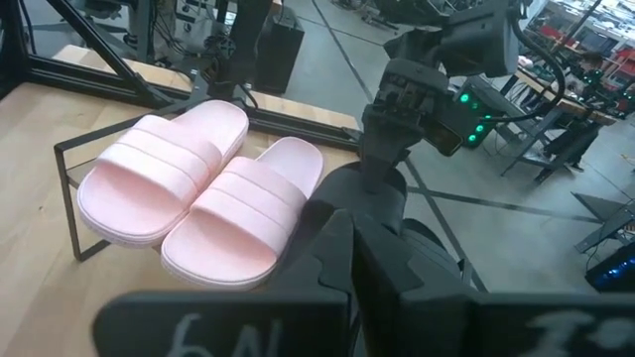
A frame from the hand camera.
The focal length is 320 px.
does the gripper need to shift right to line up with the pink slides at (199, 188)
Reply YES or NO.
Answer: NO.
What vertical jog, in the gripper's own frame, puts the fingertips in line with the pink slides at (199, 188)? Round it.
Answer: 6 centimetres down.
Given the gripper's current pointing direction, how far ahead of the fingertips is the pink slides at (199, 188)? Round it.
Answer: Around 18 centimetres.
